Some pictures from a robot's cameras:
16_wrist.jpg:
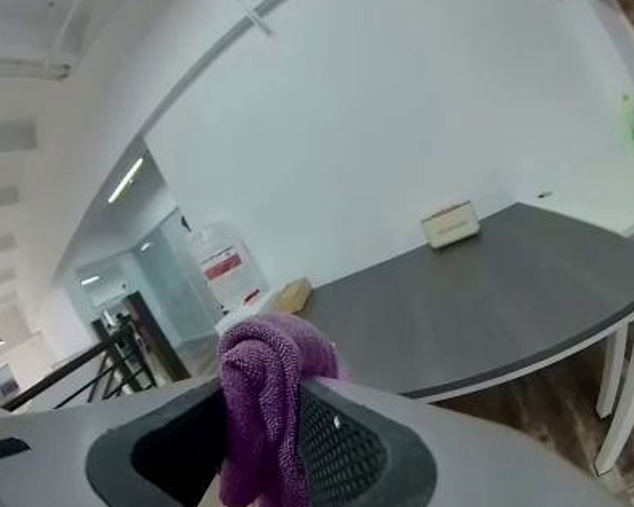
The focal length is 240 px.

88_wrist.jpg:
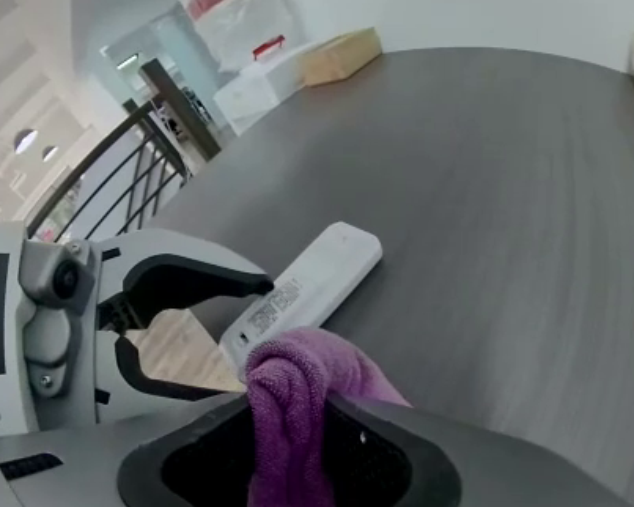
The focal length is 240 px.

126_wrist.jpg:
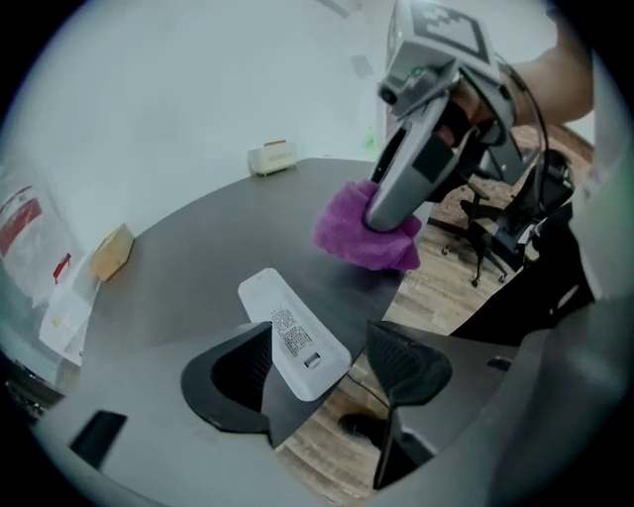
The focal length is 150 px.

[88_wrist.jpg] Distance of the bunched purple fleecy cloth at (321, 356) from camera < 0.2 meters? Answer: yes
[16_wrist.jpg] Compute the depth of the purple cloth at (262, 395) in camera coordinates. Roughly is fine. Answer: 0.09 meters
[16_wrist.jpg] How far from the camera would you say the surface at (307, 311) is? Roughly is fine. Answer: 1.02 meters
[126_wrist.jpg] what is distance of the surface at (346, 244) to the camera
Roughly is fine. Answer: 0.11 meters
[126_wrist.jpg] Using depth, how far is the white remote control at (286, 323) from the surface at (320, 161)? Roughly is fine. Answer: 0.85 meters
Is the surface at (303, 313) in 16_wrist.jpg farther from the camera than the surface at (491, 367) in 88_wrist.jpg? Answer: yes
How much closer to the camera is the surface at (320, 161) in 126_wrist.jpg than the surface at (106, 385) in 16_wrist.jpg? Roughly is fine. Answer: 1.19 meters
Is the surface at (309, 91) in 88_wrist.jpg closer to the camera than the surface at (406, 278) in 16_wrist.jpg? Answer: yes
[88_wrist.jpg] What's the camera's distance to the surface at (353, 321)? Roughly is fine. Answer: 0.15 meters
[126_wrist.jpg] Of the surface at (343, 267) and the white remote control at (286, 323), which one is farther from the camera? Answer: the surface at (343, 267)
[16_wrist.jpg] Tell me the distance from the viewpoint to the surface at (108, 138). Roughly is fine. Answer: 1.23 meters
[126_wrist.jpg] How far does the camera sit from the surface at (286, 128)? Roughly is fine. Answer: 0.70 meters
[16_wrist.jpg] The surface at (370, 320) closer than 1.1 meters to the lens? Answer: yes
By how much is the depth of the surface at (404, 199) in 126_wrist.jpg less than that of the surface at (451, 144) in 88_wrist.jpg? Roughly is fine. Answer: 0.14 meters
